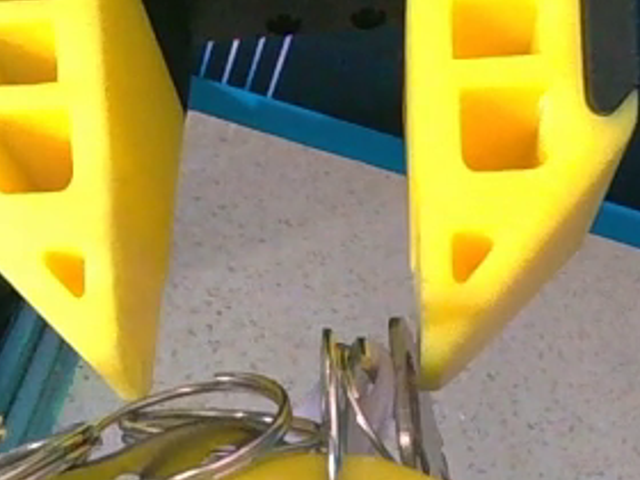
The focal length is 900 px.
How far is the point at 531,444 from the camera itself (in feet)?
1.541

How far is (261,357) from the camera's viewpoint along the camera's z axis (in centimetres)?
45.5

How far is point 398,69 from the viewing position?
26.66 inches

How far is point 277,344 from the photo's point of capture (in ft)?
1.536

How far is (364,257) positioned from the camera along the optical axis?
0.552 m

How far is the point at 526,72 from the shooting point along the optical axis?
0.101 m

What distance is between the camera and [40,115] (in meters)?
0.105

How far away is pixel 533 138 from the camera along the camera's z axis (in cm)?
10.8

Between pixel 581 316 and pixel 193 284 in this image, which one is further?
pixel 581 316

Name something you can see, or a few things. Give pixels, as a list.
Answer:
- keyring [357,412]

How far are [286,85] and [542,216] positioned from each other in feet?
1.980

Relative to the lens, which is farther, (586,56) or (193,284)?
(193,284)

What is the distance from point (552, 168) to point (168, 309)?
37.9 cm

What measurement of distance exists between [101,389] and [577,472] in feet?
0.794

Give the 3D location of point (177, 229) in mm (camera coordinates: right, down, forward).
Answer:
(-82, -6, 516)

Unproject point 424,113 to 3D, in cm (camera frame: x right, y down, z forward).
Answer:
(1.2, -1.5, 10.2)

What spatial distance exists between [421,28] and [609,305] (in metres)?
0.533

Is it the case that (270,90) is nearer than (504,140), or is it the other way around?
(504,140)
